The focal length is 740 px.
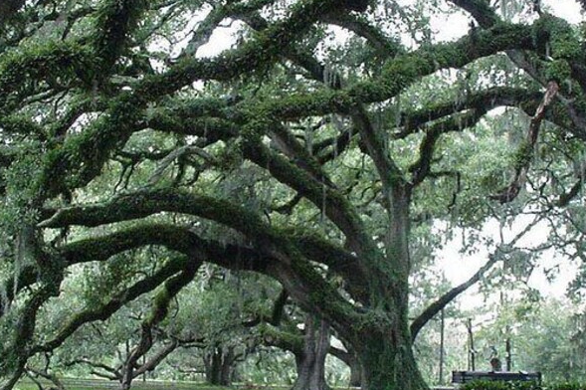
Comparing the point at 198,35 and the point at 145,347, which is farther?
the point at 145,347

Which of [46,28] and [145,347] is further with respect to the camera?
[145,347]

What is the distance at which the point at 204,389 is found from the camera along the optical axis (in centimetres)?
3150

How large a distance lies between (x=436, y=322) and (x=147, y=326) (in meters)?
33.4

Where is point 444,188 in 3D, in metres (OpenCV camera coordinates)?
(3.63, -0.16, 17.85)

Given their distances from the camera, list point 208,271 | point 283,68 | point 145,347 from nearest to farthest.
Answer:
point 283,68 < point 145,347 < point 208,271

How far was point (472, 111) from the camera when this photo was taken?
507 inches

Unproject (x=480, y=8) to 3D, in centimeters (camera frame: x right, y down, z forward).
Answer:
(292, -291, 1158)

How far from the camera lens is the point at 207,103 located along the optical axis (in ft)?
33.0

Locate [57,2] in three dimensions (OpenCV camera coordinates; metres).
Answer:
(-2.74, -2.24, 8.55)

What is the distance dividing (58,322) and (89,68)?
1150 centimetres

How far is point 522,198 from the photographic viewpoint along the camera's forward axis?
36.9 feet

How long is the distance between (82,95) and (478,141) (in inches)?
435

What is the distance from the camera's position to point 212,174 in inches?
690

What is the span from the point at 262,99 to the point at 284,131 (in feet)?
12.3

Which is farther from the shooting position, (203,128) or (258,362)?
(258,362)

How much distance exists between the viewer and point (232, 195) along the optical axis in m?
13.7

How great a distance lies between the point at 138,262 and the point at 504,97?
7396 mm

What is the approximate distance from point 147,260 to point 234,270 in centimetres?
214

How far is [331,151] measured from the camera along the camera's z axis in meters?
15.4

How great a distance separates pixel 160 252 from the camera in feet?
48.1

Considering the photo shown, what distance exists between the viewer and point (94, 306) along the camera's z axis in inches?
542

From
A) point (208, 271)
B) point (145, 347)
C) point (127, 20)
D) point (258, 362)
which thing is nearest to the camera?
point (127, 20)
